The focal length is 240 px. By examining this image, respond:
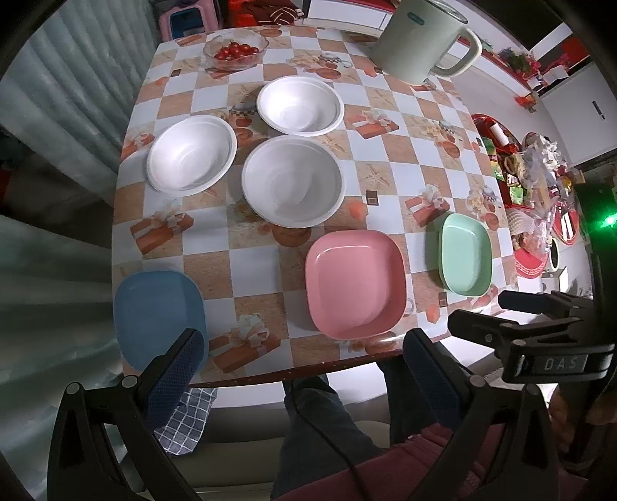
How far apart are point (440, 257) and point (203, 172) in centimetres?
39.9

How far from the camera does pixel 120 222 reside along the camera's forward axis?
0.30 meters

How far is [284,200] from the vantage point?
341 millimetres

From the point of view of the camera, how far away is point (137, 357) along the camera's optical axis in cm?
26.2

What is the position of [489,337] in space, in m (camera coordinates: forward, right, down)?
(0.170, 0.177, 0.071)

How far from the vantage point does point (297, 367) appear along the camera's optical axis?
0.33m

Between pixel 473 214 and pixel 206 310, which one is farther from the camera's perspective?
pixel 473 214

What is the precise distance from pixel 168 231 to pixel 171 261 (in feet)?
0.15

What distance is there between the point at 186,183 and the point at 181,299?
0.568ft

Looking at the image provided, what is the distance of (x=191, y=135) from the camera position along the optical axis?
290mm

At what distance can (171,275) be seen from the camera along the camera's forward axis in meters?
0.29

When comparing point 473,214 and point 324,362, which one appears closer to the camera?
point 324,362

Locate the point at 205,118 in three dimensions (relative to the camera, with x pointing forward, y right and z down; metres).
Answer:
(0.285, -0.148, -0.217)

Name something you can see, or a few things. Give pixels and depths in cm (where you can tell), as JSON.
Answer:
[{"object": "blue plate", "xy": [158, 316], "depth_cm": 28.4}, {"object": "pink plate", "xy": [354, 283], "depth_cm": 34.6}, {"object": "pale green kettle", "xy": [420, 39]}, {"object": "checked cloth", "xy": [189, 420], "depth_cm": 60.5}, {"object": "green plate", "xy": [464, 258], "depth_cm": 39.0}]

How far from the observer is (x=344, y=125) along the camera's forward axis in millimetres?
369

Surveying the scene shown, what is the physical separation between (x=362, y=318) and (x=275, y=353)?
0.456 feet

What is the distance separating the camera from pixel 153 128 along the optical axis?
0.31 meters
